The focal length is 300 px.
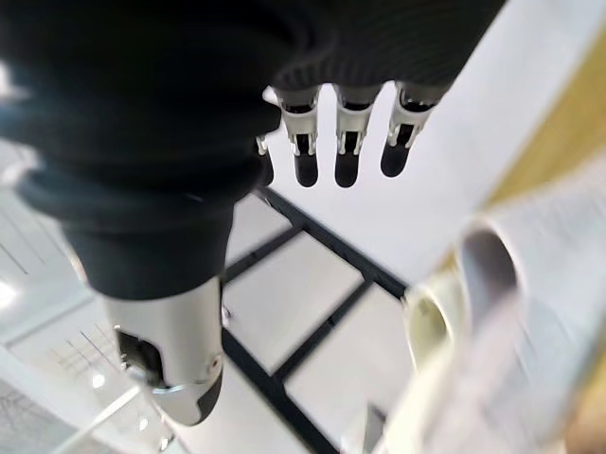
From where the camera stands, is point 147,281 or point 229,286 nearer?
point 147,281

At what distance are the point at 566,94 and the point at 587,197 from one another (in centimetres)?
12.2

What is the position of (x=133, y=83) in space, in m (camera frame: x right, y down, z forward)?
(-0.022, -0.022, 0.041)

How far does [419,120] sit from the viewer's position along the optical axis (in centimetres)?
13.1

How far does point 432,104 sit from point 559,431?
7.44 inches

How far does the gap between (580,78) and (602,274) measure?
0.18 m

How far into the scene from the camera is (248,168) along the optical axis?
0.06 meters

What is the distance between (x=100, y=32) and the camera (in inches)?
1.42

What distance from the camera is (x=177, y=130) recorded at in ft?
0.15

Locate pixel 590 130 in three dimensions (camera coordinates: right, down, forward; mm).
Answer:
(241, -91, 234)

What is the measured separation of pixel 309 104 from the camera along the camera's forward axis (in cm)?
12.7

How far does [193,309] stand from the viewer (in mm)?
66

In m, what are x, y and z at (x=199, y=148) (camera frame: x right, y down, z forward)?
(-0.016, -0.016, 0.050)

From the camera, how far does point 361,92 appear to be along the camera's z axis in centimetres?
11.2

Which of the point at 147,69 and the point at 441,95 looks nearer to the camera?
the point at 147,69

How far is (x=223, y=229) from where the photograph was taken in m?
0.06

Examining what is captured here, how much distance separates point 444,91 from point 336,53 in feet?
0.20

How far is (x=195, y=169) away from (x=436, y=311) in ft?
1.08

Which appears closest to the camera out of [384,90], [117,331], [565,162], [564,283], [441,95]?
[117,331]

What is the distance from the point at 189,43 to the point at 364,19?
1.35 inches

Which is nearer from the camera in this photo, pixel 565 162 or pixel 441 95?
pixel 441 95

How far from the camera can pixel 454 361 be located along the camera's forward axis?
0.740ft

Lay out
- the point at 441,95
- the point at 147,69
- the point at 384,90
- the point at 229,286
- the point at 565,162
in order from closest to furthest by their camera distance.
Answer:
the point at 147,69 < the point at 441,95 < the point at 565,162 < the point at 384,90 < the point at 229,286
